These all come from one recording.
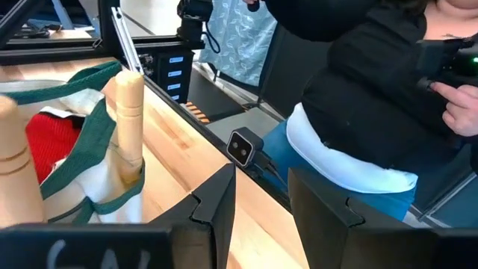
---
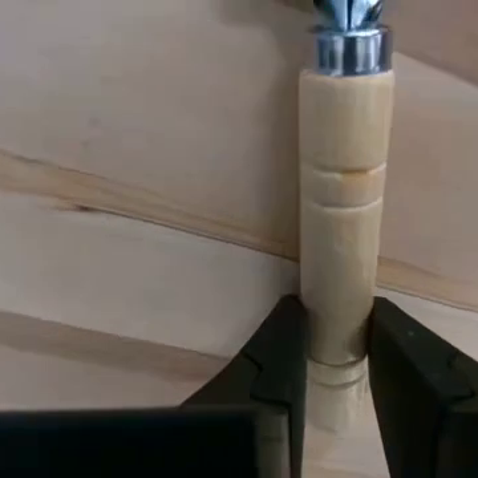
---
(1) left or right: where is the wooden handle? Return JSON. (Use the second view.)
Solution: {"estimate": "right"}
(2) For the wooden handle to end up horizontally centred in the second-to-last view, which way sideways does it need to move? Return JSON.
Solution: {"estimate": "right"}
